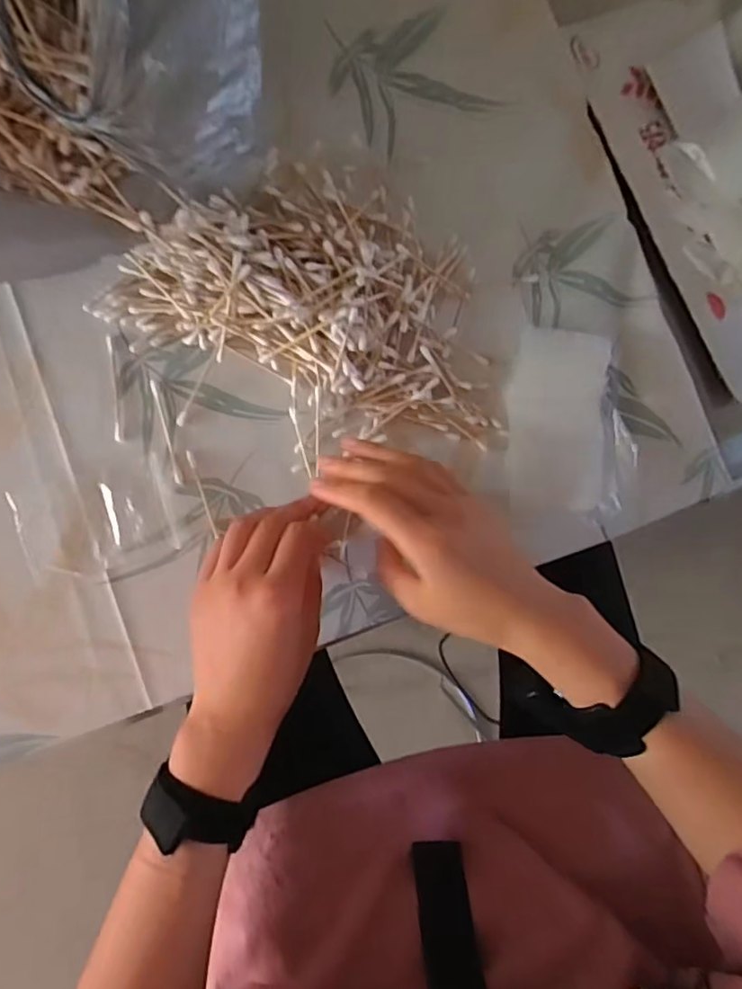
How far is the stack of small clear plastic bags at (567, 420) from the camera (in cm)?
43.0
